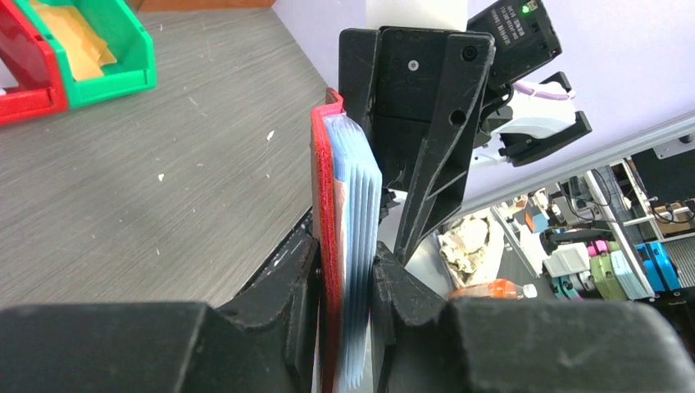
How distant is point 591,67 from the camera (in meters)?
0.676

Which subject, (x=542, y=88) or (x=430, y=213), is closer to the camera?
(x=430, y=213)

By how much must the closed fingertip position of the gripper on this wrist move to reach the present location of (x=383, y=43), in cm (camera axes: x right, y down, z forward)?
(2.3, -10.5, 4.8)

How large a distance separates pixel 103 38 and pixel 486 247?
3.141 ft

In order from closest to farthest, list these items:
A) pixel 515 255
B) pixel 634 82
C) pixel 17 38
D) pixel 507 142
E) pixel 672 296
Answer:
1. pixel 17 38
2. pixel 507 142
3. pixel 634 82
4. pixel 515 255
5. pixel 672 296

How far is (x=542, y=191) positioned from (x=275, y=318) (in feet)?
4.775

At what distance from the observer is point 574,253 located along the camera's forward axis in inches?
164.66

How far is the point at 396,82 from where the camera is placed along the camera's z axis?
20.5cm

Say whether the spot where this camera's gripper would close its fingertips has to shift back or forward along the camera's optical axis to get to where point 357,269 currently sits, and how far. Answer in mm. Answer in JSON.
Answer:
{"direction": "back", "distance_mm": 39}

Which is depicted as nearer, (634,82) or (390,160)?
(390,160)

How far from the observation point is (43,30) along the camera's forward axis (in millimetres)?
367

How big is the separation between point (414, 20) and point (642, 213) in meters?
5.209

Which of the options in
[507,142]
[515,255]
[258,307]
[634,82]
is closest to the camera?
[258,307]

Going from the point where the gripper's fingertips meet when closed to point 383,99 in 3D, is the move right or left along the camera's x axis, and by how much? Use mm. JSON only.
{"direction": "right", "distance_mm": 24}

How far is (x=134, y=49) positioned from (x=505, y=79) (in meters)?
0.469

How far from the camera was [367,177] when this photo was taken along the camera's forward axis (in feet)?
0.332

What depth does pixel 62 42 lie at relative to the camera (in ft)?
1.441

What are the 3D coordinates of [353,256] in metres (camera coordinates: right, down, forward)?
(0.002, 0.018, 0.108)

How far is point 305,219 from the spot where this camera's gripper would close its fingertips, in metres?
0.511

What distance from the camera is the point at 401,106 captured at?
0.210 m

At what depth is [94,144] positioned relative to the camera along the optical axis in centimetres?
43.8

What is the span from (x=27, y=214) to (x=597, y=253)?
5.231m

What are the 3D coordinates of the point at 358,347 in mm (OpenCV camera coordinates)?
(4, 50, 119)

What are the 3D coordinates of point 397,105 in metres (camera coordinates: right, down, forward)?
(0.030, -0.056, 0.211)

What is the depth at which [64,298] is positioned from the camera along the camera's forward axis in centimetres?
36.3

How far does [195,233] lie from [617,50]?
797mm

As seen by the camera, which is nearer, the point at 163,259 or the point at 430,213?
the point at 430,213
